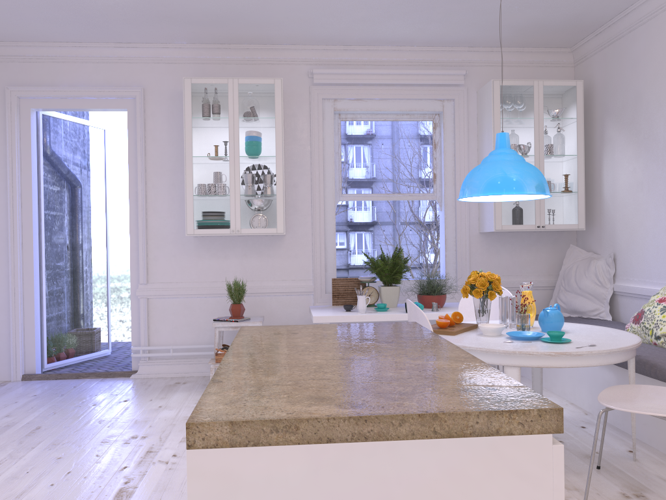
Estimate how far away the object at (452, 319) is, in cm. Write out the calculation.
Endpoints: (437, 322), (463, 316)
Real size: about 15.3 cm
Size in the image = sqrt((463 - 437)^2 + (322 - 316)^2) = 27 px
Focal length: about 580 px
Distance = focal length * real size / size in the image = 580 * 15.3 / 27 = 328.7 cm
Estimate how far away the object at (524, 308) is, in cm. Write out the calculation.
Endpoints: (523, 282), (527, 330)
Real size: about 26.5 cm
Size in the image = sqrt((527 - 523)^2 + (330 - 282)^2) = 48 px
Distance = focal length * real size / size in the image = 580 * 26.5 / 48 = 320.2 cm
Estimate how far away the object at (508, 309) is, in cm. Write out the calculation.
Endpoints: (507, 296), (507, 327)
Real size: about 18.8 cm
Size in the image = 327 - 296 = 31 px
Distance = focal length * real size / size in the image = 580 * 18.8 / 31 = 351.7 cm
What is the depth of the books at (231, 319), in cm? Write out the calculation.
Endpoints: (213, 319), (250, 319)
Real size: about 30.3 cm
Size in the image = 250 - 213 = 37 px
Distance = focal length * real size / size in the image = 580 * 30.3 / 37 = 475.0 cm
